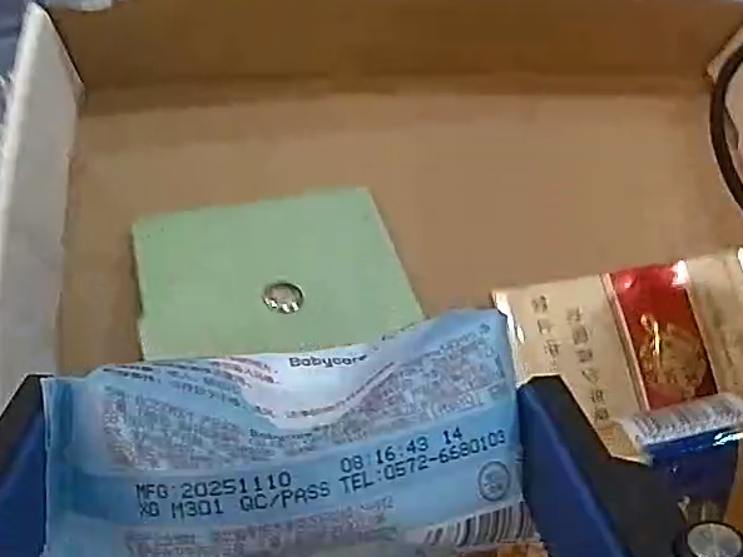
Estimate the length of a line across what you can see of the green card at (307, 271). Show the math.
True span: about 6.8 cm
Endpoints: (141, 296), (397, 259)
Span in the image = sqrt((397 - 141)^2 + (296 - 259)^2) = 259 px
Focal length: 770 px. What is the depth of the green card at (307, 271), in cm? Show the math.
Distance from the camera = focal length * true span / span in the image = 770 * 6.8 / 259 = 20.2 cm
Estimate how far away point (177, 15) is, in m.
0.219
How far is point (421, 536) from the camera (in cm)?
9.6
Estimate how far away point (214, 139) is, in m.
0.234
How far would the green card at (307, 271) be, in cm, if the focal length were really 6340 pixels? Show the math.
Distance from the camera = focal length * true span / span in the image = 6340 * 6.8 / 259 = 166.5 cm
